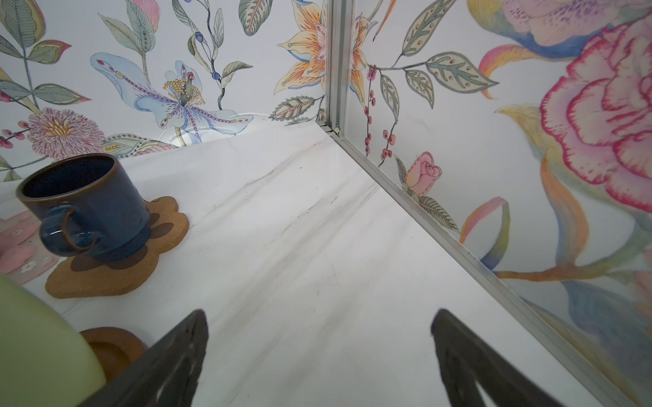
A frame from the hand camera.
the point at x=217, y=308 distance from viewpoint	7.6 in
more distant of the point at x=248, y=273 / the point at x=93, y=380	The point at x=248, y=273
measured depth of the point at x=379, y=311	7.5 in
